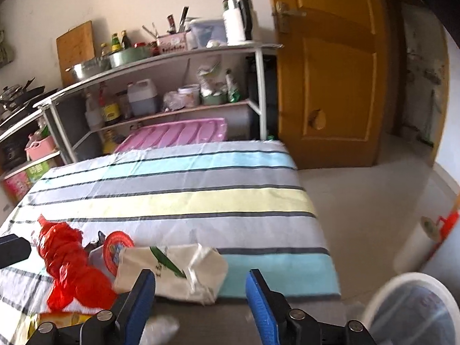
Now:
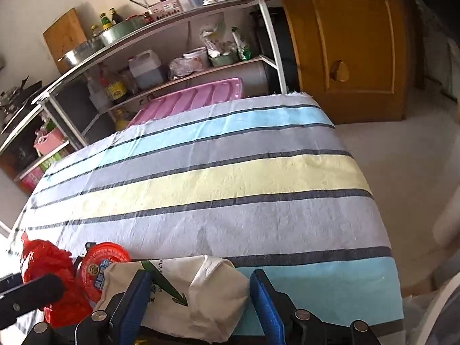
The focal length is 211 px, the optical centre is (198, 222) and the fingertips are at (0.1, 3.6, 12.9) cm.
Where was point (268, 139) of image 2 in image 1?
[244, 175]
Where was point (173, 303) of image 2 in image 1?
[174, 276]
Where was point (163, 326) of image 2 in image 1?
[166, 292]
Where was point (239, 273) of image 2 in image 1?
[222, 258]
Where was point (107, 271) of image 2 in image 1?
[121, 253]
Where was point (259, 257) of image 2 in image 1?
[233, 249]
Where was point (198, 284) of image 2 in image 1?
[195, 264]
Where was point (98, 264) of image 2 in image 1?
[115, 245]
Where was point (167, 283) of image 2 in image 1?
[170, 262]
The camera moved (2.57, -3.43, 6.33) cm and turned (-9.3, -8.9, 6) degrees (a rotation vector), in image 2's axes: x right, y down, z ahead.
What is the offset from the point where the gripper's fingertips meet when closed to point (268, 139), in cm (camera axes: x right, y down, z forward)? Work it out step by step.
Same point in image 1: (244, 175)
Lens distortion: too large to triangulate
Depth by eye ≈ 19.8 cm
Right of the camera ≈ 7.3 cm
Down from the camera ≈ -8.7 cm
Offset = (right, down, depth) - fingertips = (7.3, -8.7, 19.8) - (0.1, 3.6, 12.9) = (7.2, -12.3, 6.9) cm
Would closing now pinch that exact spot? no
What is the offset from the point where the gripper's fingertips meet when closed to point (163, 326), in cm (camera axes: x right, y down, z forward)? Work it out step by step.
Same point in image 1: (166, 292)
Lens distortion: too large to triangulate
Depth by eye ≈ 11.0 cm
Right of the camera ≈ -2.0 cm
Down from the camera ≈ 6.0 cm
Offset = (right, down, depth) - fingertips = (-2.0, 6.0, 11.0) - (0.1, 3.6, 12.9) = (-2.1, 2.4, -1.9) cm
Would closing now pinch that exact spot? maybe
